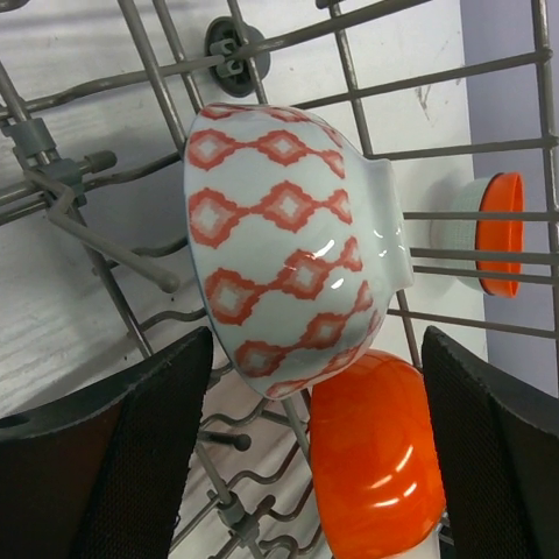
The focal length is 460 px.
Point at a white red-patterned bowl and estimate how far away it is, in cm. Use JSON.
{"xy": [284, 245], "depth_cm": 13.1}
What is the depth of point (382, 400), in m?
0.209
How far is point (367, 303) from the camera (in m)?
0.150
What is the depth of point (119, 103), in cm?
19.7
